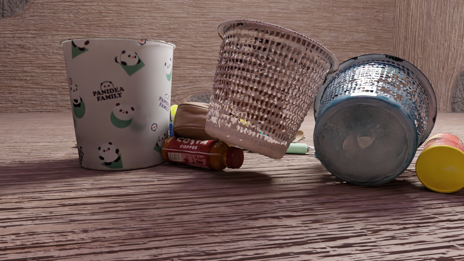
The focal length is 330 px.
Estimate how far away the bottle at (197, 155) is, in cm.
66.1
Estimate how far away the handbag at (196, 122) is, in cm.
76.2
